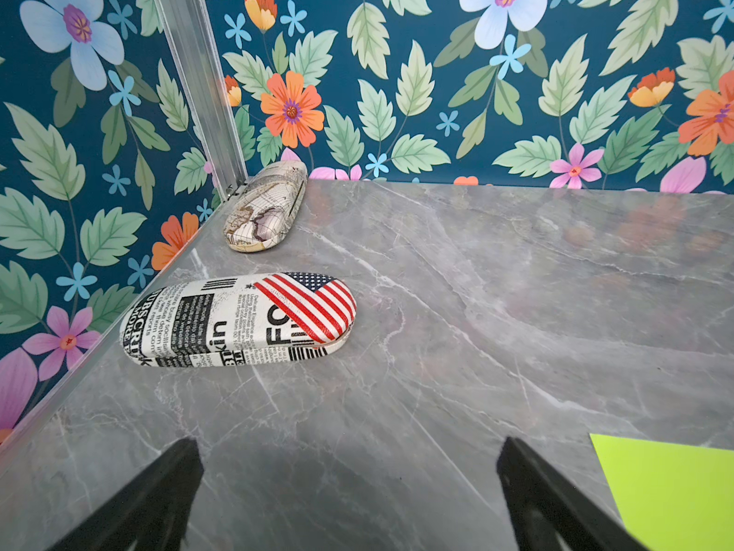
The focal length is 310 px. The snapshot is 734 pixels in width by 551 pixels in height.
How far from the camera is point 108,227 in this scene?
31.9 cm

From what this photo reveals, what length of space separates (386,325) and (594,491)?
0.15 m

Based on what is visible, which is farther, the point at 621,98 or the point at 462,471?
the point at 621,98

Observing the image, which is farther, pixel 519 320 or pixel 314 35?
pixel 314 35

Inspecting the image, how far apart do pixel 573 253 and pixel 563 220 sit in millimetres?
64

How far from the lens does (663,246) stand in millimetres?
326

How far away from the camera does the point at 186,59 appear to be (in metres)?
0.37

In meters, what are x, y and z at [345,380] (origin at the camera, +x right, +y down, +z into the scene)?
(-0.016, 0.069, 0.217)

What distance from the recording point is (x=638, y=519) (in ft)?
0.53

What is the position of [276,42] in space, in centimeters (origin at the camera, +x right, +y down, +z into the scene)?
(-10.7, -25.5, 36.1)

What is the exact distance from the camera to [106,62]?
303mm

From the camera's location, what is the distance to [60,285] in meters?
0.28

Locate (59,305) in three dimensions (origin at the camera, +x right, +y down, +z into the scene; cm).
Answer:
(-28.5, 2.6, 27.5)

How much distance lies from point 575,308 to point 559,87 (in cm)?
24.5

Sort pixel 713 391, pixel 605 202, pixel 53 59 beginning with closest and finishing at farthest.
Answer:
pixel 713 391, pixel 53 59, pixel 605 202

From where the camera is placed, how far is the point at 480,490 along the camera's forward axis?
0.17 meters

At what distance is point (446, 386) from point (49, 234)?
1.181ft

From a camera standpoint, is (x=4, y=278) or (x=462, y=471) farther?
(x=4, y=278)

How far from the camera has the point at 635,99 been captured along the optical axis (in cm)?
35.7

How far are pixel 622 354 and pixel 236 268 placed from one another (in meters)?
0.34

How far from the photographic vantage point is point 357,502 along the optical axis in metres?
0.17

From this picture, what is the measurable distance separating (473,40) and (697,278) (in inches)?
12.01

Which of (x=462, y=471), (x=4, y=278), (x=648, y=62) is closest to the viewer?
(x=462, y=471)
